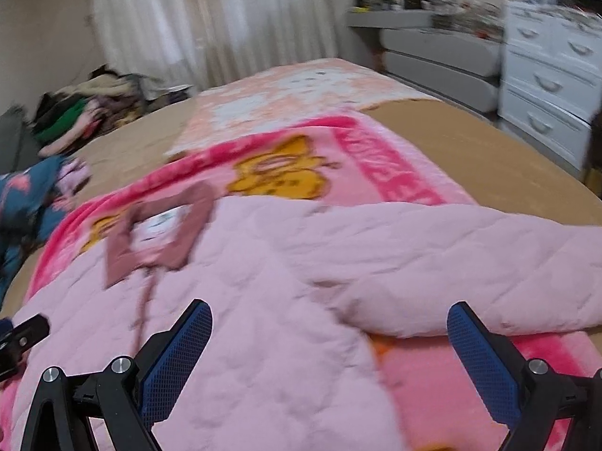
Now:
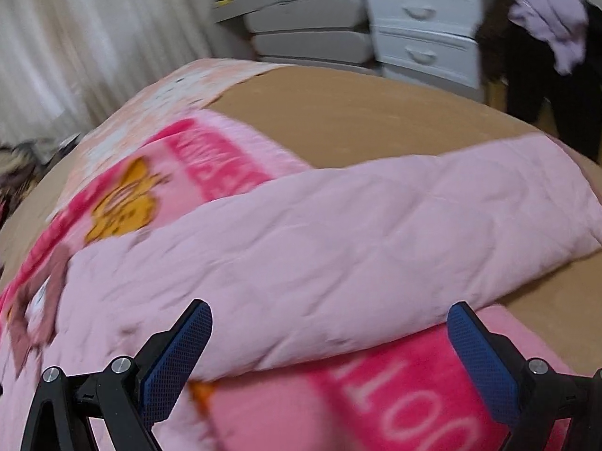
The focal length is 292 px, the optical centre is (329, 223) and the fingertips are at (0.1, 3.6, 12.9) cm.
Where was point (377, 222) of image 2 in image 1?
[531, 257]
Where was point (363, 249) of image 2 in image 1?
[523, 272]
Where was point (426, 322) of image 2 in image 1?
[550, 328]
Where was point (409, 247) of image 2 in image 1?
[548, 279]
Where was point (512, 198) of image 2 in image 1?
out of view
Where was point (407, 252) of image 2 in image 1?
[546, 282]
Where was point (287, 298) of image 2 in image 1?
[480, 289]
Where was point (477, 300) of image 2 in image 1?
[577, 324]
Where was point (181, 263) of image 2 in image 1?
[384, 243]
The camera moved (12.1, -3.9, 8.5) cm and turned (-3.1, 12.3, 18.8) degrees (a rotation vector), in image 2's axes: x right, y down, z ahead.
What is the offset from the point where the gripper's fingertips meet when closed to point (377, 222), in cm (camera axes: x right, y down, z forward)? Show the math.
In image 1: (531, 257)
Lens distortion: too large to triangulate
Depth by eye ≈ 21.3 cm
Right of the camera = (x − centre x) × depth / focal length = (377 − 329) × 21.3 / 292 = 3.5 cm
Down from the camera = (y − centre y) × depth / focal length = (222 − 223) × 21.3 / 292 = -0.1 cm
From the fingertips = (right, down, depth) − fingertips = (3.5, -0.1, 21.3) − (0.1, 3.6, 12.9) = (3.4, -3.7, 8.4) cm
Would the fingertips close on that exact spot? no
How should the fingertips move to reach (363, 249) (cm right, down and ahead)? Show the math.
In image 1: (523, 272)
Lens distortion: too large to triangulate
Depth by eye ≈ 19.7 cm
Right of the camera = (x − centre x) × depth / focal length = (363 − 329) × 19.7 / 292 = 2.3 cm
Down from the camera = (y − centre y) × depth / focal length = (249 − 223) × 19.7 / 292 = 1.8 cm
From the fingertips = (right, down, depth) − fingertips = (2.3, 1.8, 19.7) − (0.1, 3.6, 12.9) = (2.2, -1.8, 6.8) cm
Would the fingertips close on that exact spot? no
